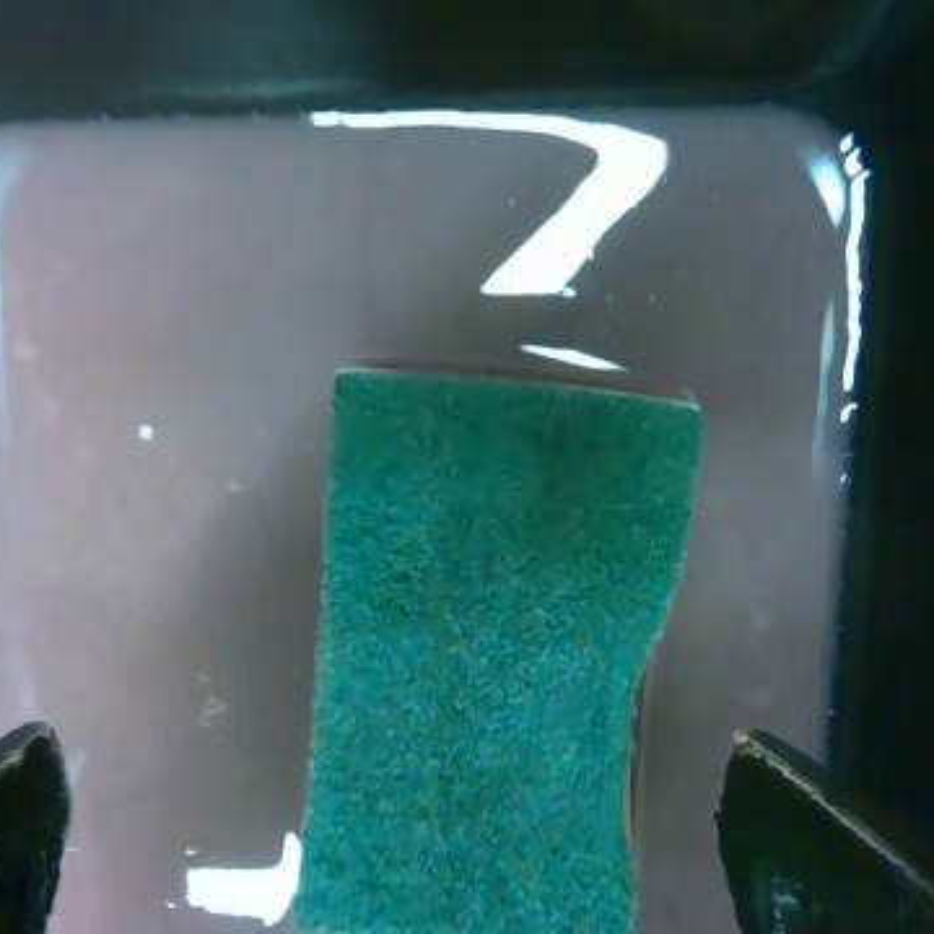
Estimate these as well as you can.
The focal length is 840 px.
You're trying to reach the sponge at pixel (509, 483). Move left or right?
Right.
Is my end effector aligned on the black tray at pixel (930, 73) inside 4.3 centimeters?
No.
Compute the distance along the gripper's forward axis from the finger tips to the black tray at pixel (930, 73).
6 centimeters.
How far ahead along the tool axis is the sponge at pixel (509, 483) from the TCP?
4 centimeters.
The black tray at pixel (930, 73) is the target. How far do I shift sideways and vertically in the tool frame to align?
7 centimeters to the right; 7 centimeters up.
